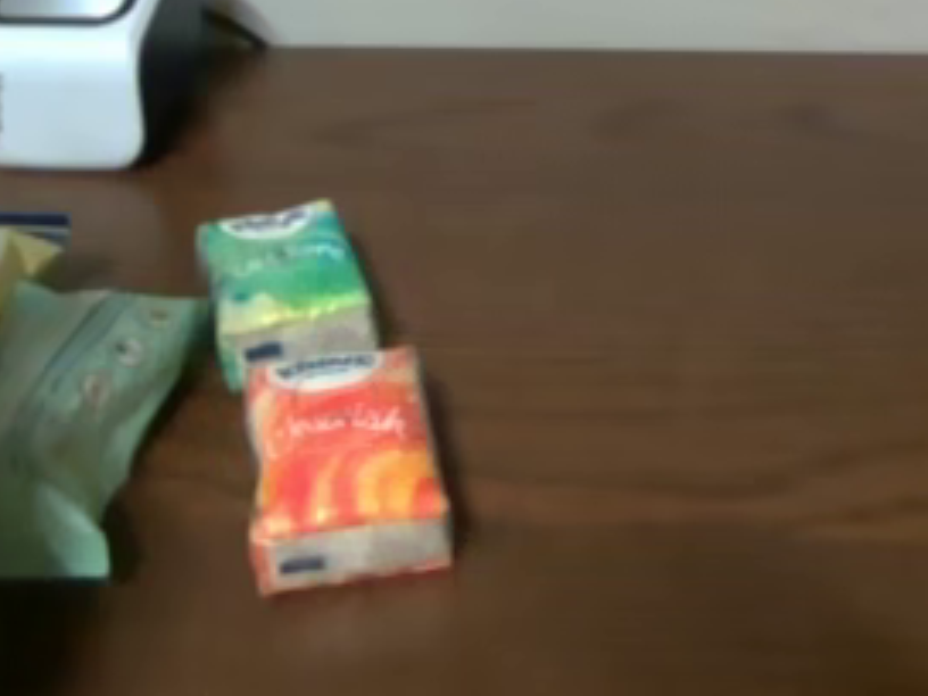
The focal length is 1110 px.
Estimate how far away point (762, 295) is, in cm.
41.4
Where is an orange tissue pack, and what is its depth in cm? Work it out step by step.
Pixel: (349, 523)
Opposite edges: (260, 480), (435, 454)
Apparent size = √((435 - 260)² + (480 - 454)²) = 177 px
Actual size ≈ 4.7 cm
Distance = focal length × actual size / apparent size = 1110 × 4.7 / 177 = 29.5 cm
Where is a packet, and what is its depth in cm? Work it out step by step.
Pixel: (281, 267)
Opposite edges: (216, 307), (360, 278)
Apparent size = √((360 - 216)² + (307 - 278)²) = 147 px
Actual size ≈ 4.8 cm
Distance = focal length × actual size / apparent size = 1110 × 4.8 / 147 = 36.2 cm
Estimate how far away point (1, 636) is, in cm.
28.9
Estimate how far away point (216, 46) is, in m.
0.627
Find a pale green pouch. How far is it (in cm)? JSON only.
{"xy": [15, 479], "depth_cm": 29.2}
